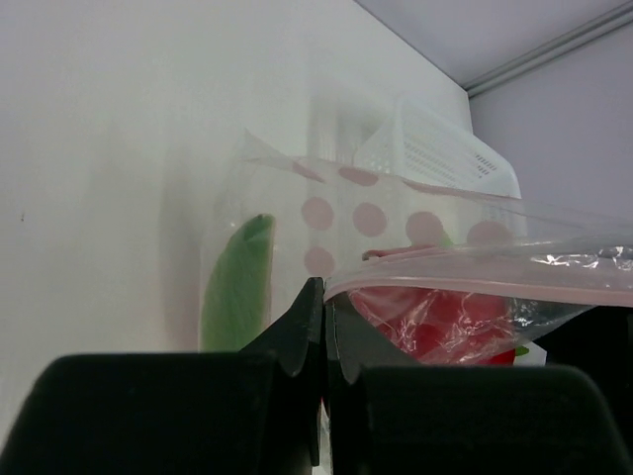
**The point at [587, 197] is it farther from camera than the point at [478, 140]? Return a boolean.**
true

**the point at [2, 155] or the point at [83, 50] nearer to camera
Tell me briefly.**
It's the point at [2, 155].

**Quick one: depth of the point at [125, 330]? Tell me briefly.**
It's roughly 29.0 centimeters from the lens.

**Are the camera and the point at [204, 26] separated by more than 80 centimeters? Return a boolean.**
false

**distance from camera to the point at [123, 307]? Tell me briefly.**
It's 29.3 centimeters away.

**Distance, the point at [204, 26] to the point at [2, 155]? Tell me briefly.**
Best guess: 23.7 centimeters.

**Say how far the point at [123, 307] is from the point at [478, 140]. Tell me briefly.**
I'd say 51.4 centimeters.

